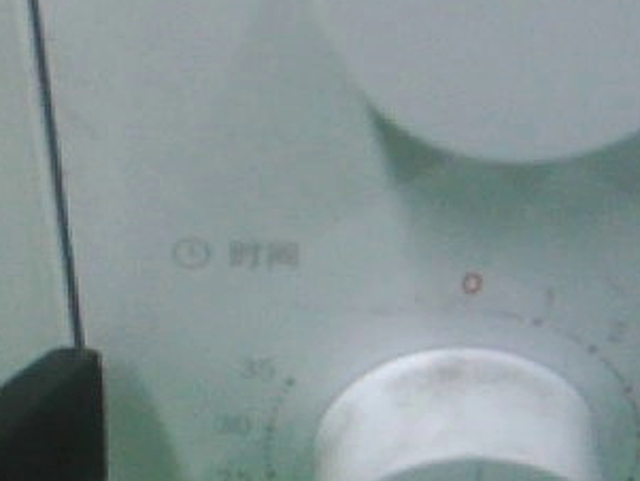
range to the spot at pixel (515, 454): 120 millimetres
d(the spot at pixel (64, 18), the spot at pixel (515, 454)): 67 millimetres
straight-line distance the spot at pixel (458, 426) to the spot at pixel (143, 362): 40 millimetres
the spot at pixel (143, 362) distance from lens: 135 millimetres
range to the spot at pixel (64, 18): 110 millimetres
spatial distance the spot at pixel (162, 145) to the spot at pixel (94, 22): 15 millimetres
camera depth of the spot at pixel (94, 22): 110 millimetres
the spot at pixel (196, 290) range from camera: 128 millimetres
